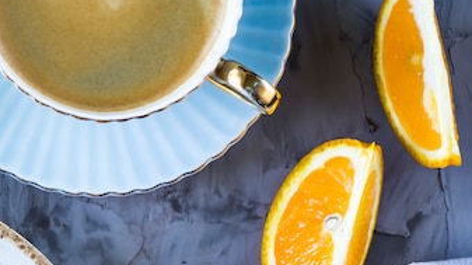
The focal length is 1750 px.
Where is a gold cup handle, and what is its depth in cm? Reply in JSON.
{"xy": [245, 86], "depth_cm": 53.6}
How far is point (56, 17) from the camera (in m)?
0.56
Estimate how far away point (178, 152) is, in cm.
57.5
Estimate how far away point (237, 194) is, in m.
0.61
